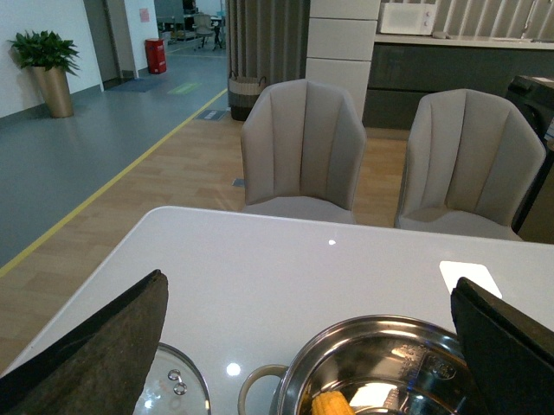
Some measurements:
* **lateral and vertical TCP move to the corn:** Right 4.3 cm; down 26.9 cm
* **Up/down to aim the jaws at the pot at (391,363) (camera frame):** Down
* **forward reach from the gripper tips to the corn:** 12.6 cm
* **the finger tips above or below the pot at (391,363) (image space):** Above
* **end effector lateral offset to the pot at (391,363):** Right 11.7 cm
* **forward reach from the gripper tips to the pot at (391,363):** 16.5 cm
